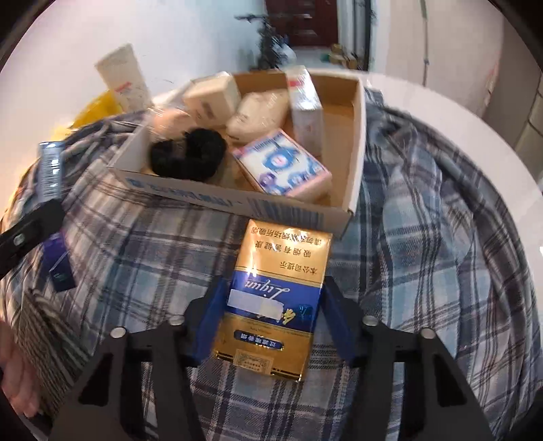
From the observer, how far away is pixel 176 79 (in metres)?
0.93

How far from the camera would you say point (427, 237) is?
4.27 inches

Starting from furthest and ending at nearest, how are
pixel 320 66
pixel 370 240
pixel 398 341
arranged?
pixel 320 66 > pixel 370 240 > pixel 398 341

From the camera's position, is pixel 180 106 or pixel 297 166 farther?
pixel 180 106

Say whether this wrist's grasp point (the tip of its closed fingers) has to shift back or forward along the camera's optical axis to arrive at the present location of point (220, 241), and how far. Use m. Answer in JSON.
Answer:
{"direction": "forward", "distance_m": 0.026}

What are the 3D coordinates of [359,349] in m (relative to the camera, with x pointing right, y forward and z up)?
(0.032, 0.061, -0.045)

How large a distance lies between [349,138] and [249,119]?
0.10 meters

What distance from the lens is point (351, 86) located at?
0.611 feet

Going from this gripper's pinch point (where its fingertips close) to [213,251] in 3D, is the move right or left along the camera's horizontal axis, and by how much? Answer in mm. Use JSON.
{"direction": "left", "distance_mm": 44}

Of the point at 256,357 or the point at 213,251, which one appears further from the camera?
the point at 213,251

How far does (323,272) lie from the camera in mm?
105

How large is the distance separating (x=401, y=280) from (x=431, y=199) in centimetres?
7.1

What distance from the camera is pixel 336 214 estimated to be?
11.3 centimetres

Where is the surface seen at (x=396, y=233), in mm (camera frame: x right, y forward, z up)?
(81, 117, -4)

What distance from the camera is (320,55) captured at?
2.37m

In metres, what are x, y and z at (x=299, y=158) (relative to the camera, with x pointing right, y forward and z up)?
(0.022, 0.151, 0.052)

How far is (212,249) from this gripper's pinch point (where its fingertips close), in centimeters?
5.5

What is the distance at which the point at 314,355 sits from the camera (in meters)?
0.11

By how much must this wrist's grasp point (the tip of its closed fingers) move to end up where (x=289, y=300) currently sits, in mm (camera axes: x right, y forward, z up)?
(9, -29, 0)

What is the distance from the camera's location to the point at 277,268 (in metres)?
0.11

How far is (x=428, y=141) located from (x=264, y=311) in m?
0.21

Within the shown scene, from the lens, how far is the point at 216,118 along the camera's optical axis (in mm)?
214

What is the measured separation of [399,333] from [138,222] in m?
0.22

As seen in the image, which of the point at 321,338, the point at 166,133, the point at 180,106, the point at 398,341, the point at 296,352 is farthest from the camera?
the point at 180,106

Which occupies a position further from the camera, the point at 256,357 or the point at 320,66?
the point at 320,66

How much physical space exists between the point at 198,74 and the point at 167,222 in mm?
1486

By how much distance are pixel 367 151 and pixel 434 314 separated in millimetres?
158
